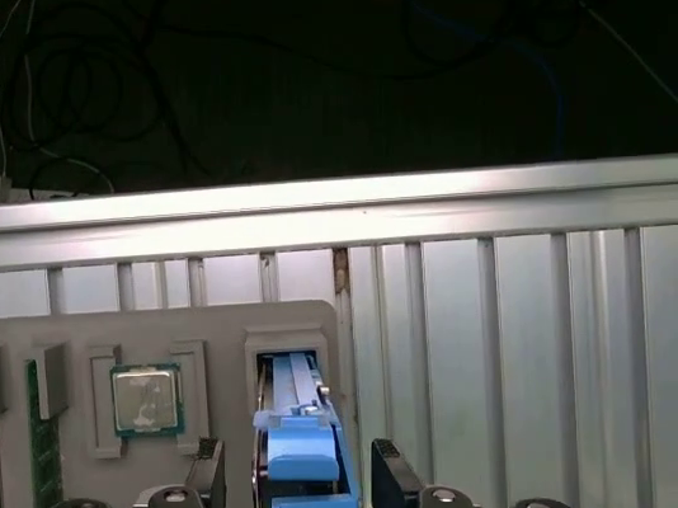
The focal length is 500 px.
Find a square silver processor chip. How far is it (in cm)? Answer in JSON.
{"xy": [147, 400], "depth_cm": 26.1}
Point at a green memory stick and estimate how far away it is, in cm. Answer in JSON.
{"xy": [43, 443], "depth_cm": 25.8}
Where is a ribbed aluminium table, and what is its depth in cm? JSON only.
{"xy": [500, 334], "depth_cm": 27.6}
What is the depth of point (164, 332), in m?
0.27
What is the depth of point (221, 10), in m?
1.09
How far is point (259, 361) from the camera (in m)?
0.24
